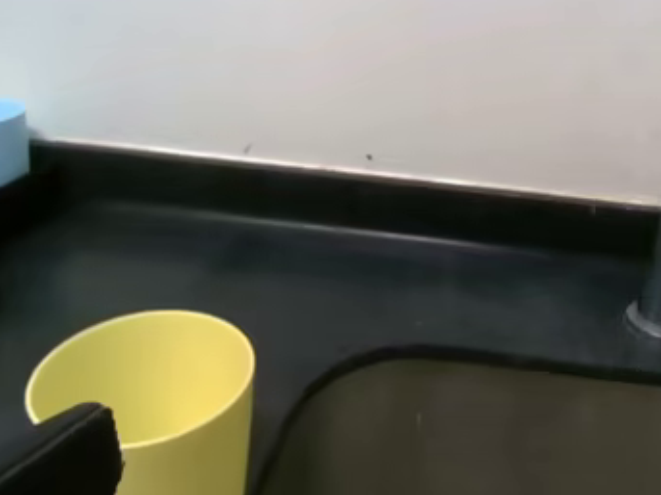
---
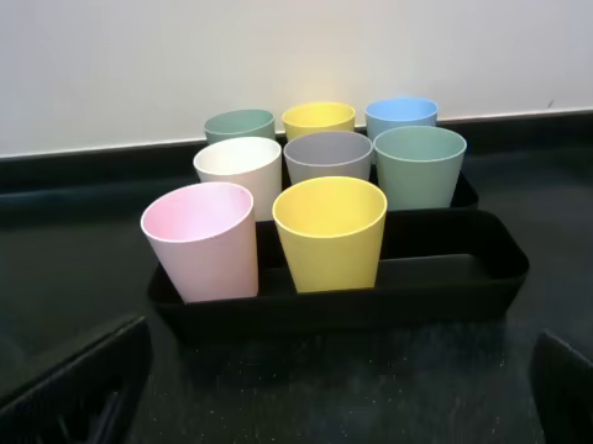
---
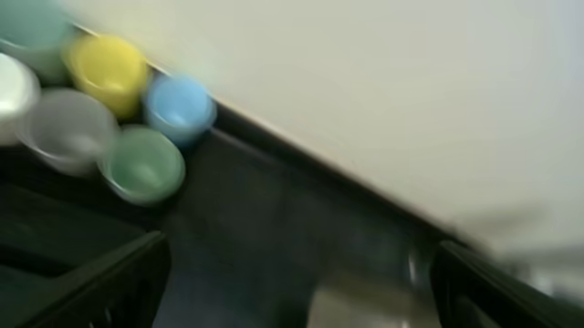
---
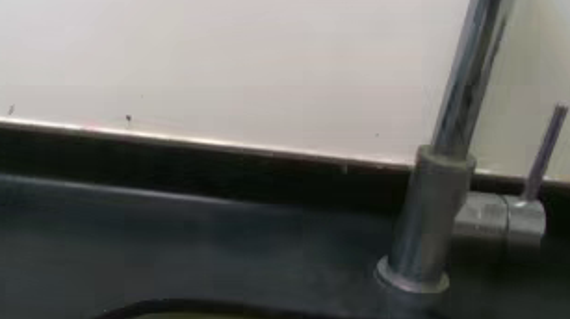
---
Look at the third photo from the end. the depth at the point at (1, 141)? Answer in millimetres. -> 514
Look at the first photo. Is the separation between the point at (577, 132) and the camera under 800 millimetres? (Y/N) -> Y
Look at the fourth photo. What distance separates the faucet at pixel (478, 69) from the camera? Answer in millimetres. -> 399
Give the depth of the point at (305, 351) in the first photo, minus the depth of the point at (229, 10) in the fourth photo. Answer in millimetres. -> -89
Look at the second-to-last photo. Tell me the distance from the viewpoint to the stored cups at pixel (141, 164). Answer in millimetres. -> 321
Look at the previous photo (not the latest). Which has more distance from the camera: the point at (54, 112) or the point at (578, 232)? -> point at (578, 232)
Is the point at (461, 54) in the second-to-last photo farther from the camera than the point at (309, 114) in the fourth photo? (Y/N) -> N
